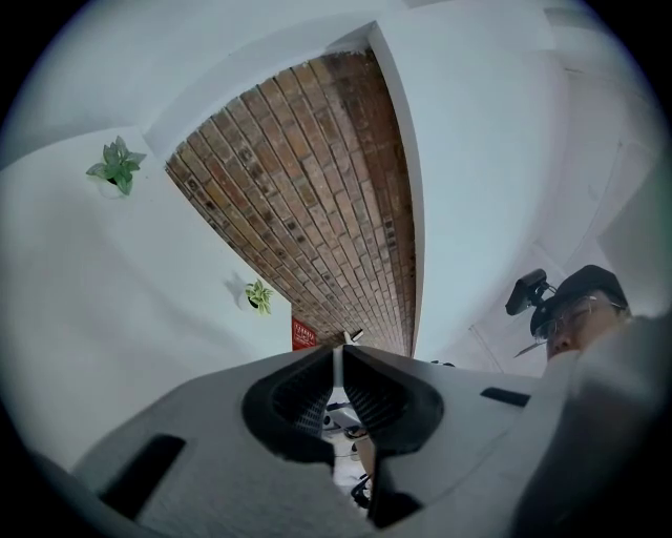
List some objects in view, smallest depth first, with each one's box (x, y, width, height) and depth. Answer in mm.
1. green potted plant: [240, 280, 33, 35], 363 mm
2. red sign: [292, 318, 24, 33], 1122 mm

